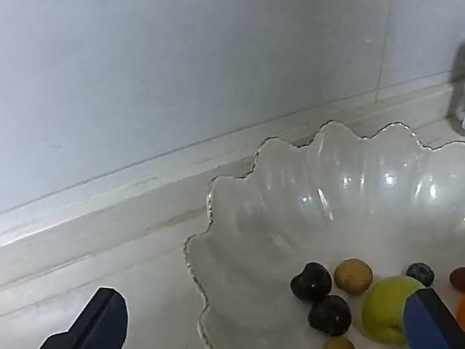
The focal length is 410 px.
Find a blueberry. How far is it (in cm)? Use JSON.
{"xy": [329, 317], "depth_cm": 25.4}
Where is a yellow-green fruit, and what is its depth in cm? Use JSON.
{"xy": [385, 302], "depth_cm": 23.8}
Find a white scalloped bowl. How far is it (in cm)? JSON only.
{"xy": [388, 201], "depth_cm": 34.6}
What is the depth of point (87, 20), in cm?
23.4
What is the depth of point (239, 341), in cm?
22.5
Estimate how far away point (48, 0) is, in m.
0.212
